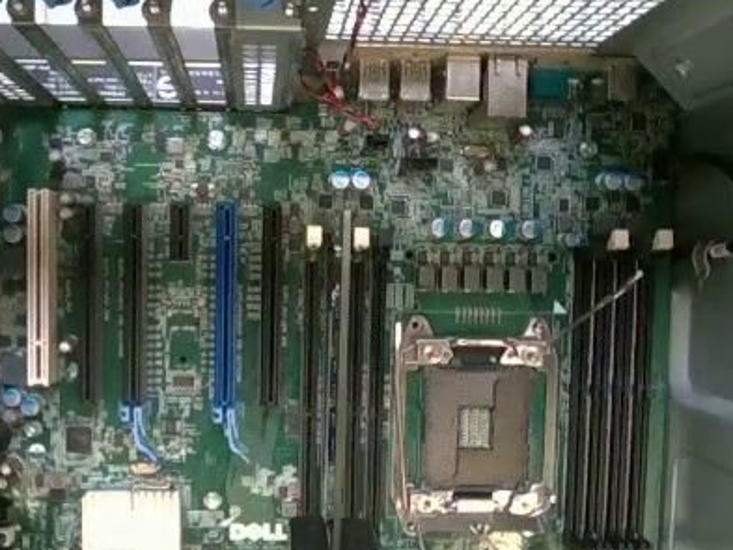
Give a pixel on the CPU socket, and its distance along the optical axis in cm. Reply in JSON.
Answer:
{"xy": [476, 424], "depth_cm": 34.5}

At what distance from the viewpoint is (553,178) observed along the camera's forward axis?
0.353 metres

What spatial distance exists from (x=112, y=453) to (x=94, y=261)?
89 mm

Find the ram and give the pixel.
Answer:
(345,366)

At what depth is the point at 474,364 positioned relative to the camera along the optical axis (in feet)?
1.129

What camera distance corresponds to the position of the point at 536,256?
0.351 meters

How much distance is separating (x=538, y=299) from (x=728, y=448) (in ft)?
0.323

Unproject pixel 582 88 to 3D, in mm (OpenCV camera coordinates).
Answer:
(97, -84, 351)

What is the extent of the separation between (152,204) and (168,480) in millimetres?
126

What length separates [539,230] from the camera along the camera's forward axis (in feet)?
1.153

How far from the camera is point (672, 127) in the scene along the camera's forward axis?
0.362m

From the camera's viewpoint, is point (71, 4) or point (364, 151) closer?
point (71, 4)

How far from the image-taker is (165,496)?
317 mm

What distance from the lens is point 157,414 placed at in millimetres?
325

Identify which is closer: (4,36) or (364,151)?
(4,36)

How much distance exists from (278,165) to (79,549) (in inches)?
7.86

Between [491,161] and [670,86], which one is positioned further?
[491,161]

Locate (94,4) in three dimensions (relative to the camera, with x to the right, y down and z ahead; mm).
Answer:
(-81, -81, 215)

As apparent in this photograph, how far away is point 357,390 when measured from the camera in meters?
0.336
